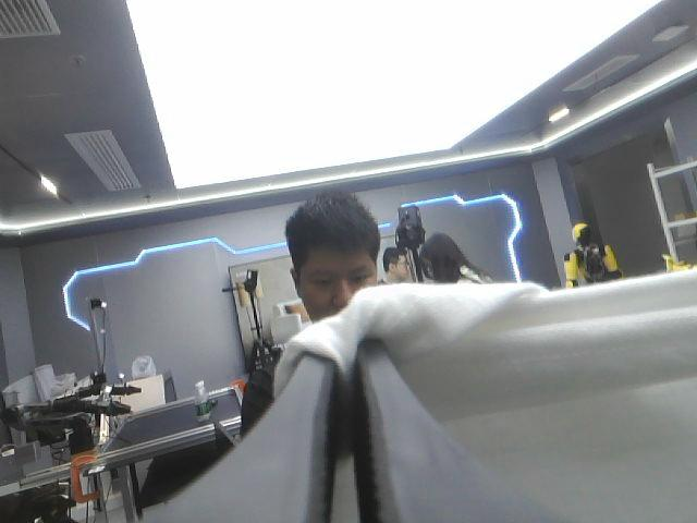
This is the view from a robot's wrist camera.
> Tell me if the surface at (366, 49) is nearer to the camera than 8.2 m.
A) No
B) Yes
B
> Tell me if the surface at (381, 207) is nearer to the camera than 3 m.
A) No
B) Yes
A
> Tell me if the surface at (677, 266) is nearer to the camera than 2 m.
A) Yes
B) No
B
